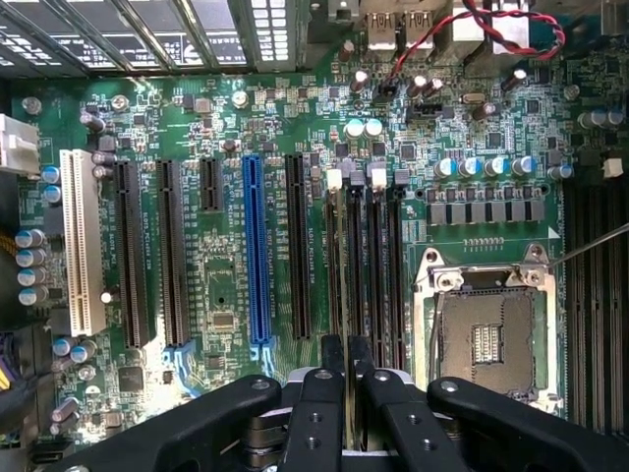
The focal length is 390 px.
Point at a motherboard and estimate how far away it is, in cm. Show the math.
Location: (228, 220)
Edges: (18, 251), (563, 218)
Span in pixels = √((563 - 18)² + (251 - 218)²) = 546 px
Actual span ≈ 27.4 cm
Depth = focal length × actual span / span in pixels = 390 × 27.4 / 546 = 19.6 cm
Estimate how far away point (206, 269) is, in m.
0.196
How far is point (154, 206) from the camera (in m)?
0.193
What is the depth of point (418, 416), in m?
0.087
